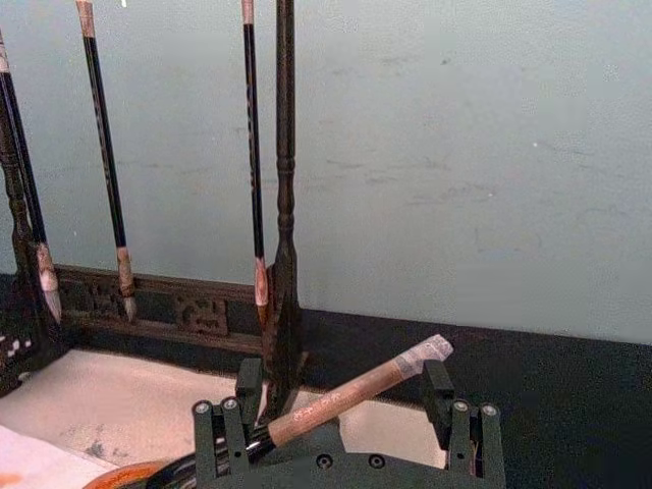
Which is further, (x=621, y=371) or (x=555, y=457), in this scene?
(x=621, y=371)

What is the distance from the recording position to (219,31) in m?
0.433

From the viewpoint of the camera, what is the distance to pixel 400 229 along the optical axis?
455 mm

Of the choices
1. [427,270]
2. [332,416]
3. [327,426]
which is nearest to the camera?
[332,416]

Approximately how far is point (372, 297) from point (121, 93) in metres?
0.395

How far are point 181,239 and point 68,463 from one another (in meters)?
0.297

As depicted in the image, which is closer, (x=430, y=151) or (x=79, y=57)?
(x=430, y=151)

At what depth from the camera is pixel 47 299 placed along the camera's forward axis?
355 mm

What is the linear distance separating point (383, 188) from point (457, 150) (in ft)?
0.285

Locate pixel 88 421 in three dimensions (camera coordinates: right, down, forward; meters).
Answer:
(-0.193, 0.145, 0.326)

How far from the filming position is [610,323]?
0.431 m

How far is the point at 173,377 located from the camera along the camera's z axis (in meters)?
0.375

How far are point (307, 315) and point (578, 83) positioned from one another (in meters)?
0.371

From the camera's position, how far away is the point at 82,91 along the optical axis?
499 millimetres

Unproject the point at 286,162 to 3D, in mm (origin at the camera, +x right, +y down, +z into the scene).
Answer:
(-25, -57, 278)

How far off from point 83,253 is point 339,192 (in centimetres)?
39.3

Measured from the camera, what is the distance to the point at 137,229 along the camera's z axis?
544 mm

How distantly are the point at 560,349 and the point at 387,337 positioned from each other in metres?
0.177

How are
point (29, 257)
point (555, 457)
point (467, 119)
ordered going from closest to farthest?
point (555, 457) < point (29, 257) < point (467, 119)

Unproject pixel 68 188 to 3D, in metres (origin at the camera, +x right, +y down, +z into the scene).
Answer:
(-0.353, -0.078, 0.551)

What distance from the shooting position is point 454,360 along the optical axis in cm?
40.2

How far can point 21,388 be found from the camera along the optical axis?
0.362 m

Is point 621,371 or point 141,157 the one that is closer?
point 621,371
